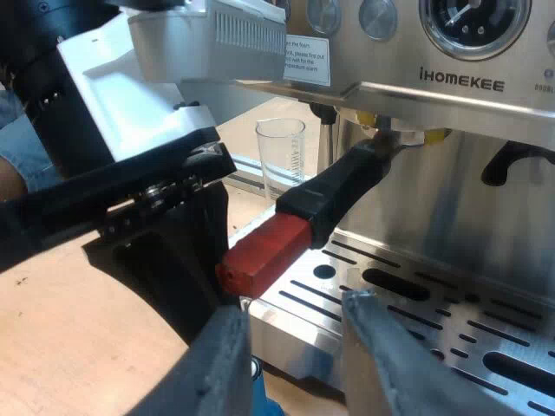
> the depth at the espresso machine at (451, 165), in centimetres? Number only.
38.6
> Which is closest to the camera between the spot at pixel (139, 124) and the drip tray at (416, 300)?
spot at pixel (139, 124)
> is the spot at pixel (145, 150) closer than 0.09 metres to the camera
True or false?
false
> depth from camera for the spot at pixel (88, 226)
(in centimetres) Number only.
19.9
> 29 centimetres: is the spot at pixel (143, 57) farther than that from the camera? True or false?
false
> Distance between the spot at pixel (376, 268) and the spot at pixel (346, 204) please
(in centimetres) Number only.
17.3
